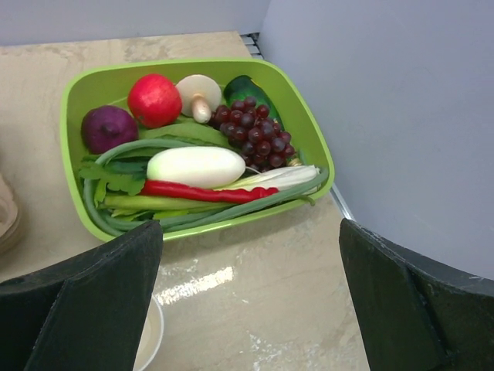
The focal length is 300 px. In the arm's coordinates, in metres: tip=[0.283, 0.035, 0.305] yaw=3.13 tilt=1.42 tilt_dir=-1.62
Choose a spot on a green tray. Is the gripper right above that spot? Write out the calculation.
Green tray: at (105, 85)
Where the gripper would land: (203, 316)
Error right in the image: about -0.177 m
Error up in the image: about 0.303 m
Image right, in the arm's axes = (cos(yaw), sin(yaw)) = (cos(3.13), sin(3.13)) = (-1.000, 0.012)
Image up, in the arm's axes = (-sin(yaw), cos(yaw)) = (-0.012, -1.000)
Move = error right * image right + error up * image up = -0.177 * (-1.000, 0.012) + 0.303 * (-0.012, -1.000) = (0.173, -0.305) m
Target = tip + move = (0.283, 0.035) + (0.173, -0.305) = (0.456, -0.270) m
Distance to move = sqrt(0.173^2 + (-0.305)^2) = 0.351 m
Lined up (within 0.02 m)? 0.351 >= 0.02, so no
